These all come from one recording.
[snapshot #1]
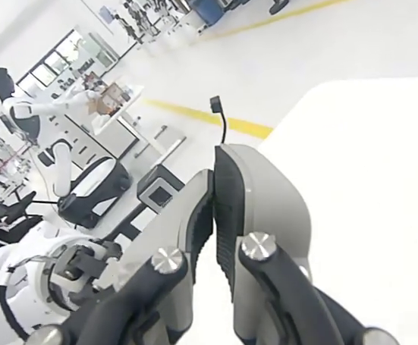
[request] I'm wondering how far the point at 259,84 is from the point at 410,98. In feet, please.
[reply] 7.4 feet
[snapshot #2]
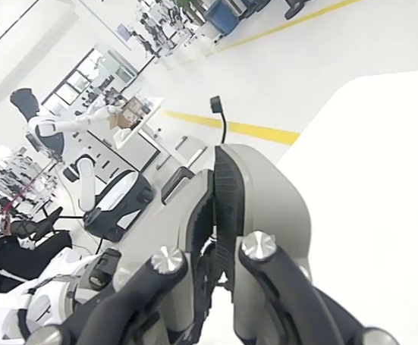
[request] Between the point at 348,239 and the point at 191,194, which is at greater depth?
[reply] The point at 348,239
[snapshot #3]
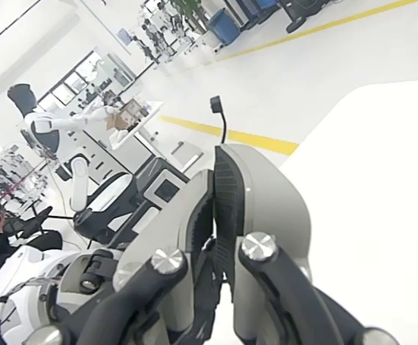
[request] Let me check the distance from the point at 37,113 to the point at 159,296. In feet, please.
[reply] 9.4 feet
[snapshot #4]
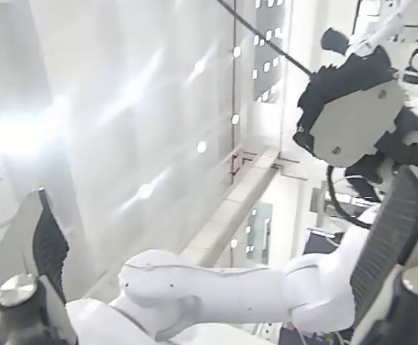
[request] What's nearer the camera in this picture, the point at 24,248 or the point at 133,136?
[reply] The point at 24,248
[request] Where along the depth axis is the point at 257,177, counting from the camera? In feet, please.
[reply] 25.4 feet
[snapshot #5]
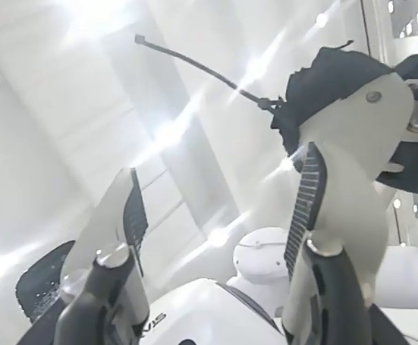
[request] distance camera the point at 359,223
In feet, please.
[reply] 0.3 feet
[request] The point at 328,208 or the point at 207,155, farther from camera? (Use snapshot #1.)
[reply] The point at 207,155
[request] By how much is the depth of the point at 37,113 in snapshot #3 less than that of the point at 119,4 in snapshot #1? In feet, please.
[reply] 10.1 feet
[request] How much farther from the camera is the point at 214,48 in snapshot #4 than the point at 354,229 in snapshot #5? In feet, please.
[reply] 22.3 feet
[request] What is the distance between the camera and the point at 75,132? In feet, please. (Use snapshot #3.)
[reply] 9.2 feet
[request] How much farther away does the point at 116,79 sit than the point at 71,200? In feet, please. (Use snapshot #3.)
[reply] 10.1 feet
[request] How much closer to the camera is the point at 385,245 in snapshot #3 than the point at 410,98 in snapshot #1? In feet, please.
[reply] 0.4 feet
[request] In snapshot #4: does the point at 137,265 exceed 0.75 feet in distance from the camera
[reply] Yes
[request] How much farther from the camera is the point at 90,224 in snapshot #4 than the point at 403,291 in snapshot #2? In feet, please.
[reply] 15.0 feet
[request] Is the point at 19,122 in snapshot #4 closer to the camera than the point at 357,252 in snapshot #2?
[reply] No
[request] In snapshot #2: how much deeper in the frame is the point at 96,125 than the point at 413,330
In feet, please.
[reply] 8.4 feet
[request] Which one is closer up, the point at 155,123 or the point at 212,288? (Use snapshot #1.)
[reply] The point at 212,288
